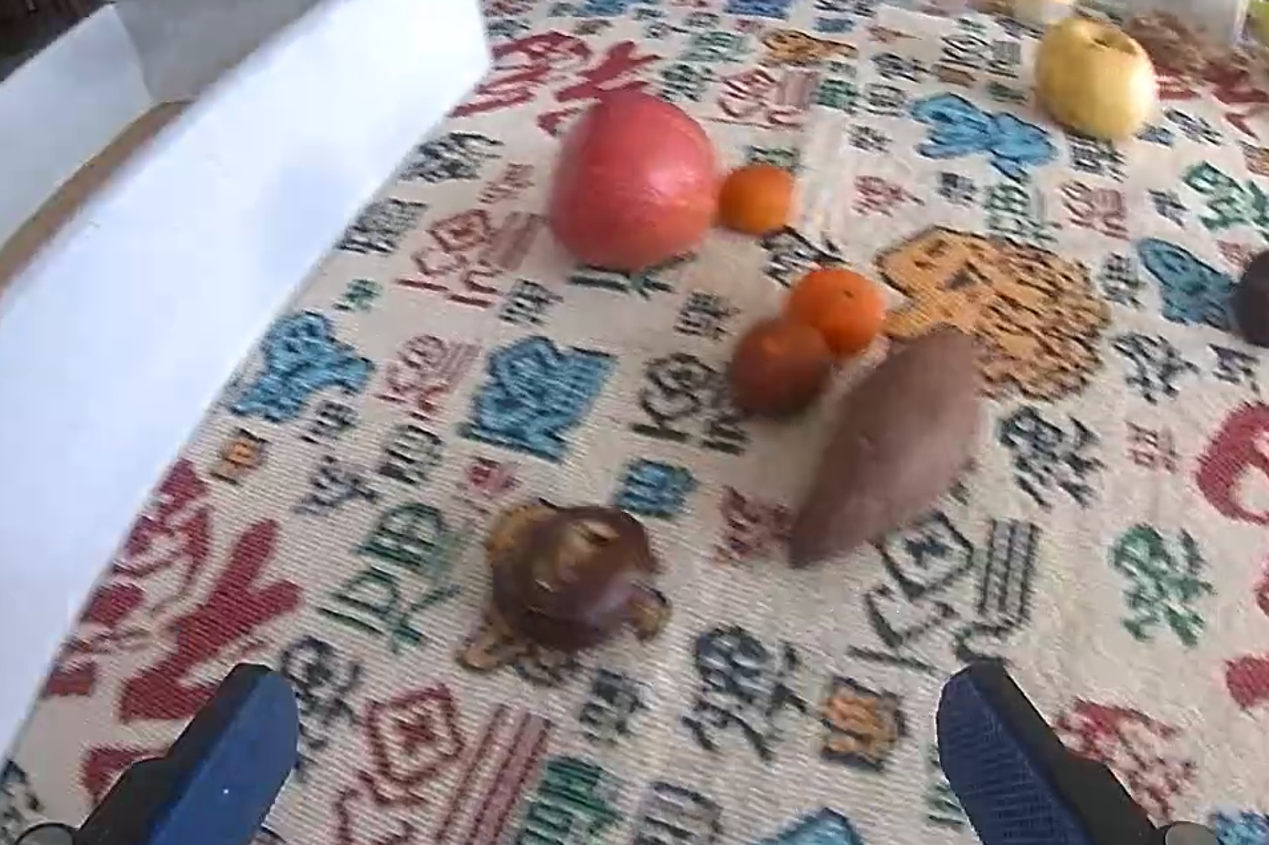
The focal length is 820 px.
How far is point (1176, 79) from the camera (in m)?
0.374
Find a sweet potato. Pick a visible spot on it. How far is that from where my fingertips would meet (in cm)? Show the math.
Where the fingertips would meet: at (617, 667), depth ~ 12.9 cm
Sweet potato: at (893, 444), depth ~ 20.4 cm
Ahead = object depth - fingertip depth = 20.4 - 12.9 = 7.5 cm
Right of the fingertips ~ 7.2 cm
Down from the fingertips ~ -3.6 cm
Distance = sqrt(ahead**2 + right**2 + down**2) = sqrt(7.5**2 + 7.2**2 + (-3.6)**2) = 11.0 cm
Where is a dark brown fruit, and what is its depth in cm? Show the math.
Position in the image: (573, 571)
Edges: (489, 579), (653, 579)
Span in the image = 653 - 489 = 164 px
Real span ~ 4.3 cm
Depth = focal length * real span / span in the image = 820 * 4.3 / 164 = 21.5 cm
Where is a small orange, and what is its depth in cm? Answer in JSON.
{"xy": [756, 195], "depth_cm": 30.0}
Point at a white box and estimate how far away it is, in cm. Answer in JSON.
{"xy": [108, 270], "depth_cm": 23.2}
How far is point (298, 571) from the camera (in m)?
0.242
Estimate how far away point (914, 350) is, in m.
0.218
